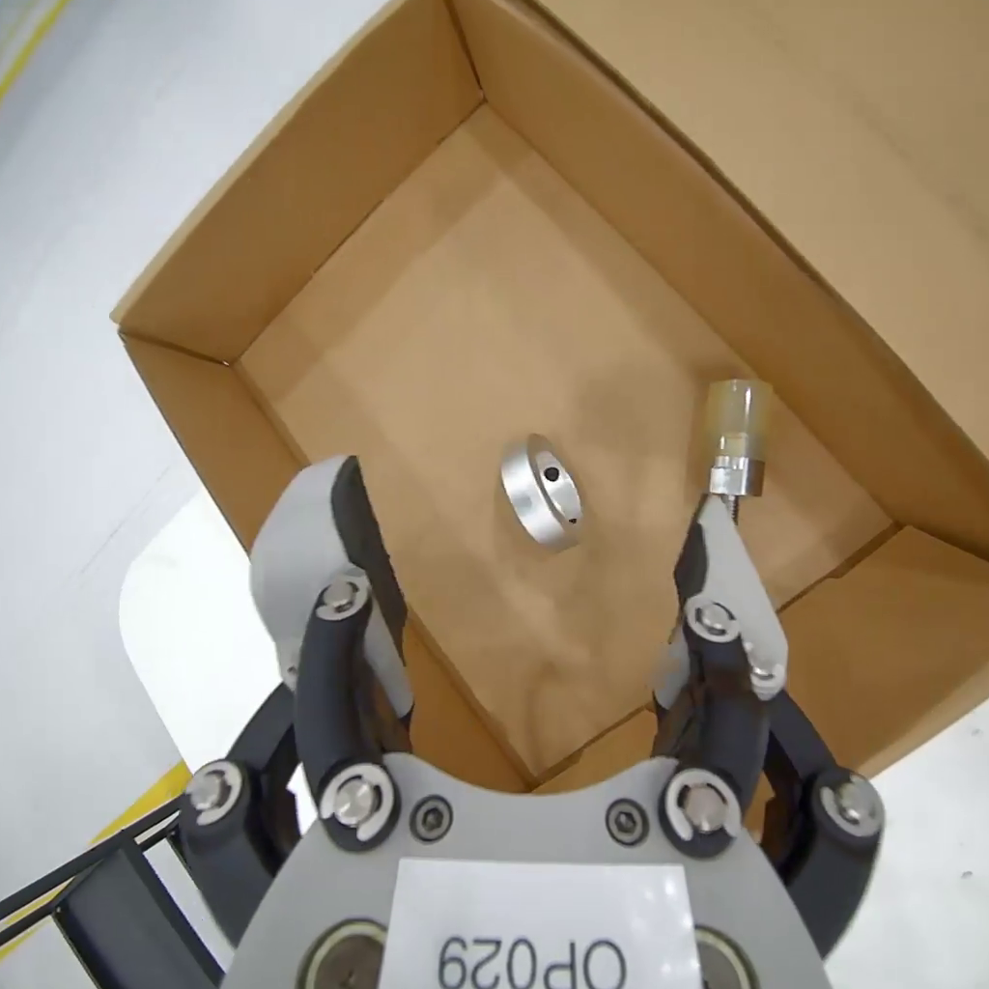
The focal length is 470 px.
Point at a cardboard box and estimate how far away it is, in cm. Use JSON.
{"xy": [552, 206], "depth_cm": 22.3}
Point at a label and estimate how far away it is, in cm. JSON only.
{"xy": [470, 928], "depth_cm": 4.8}
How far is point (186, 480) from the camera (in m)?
1.13
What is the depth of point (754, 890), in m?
0.05
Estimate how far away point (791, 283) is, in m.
0.14
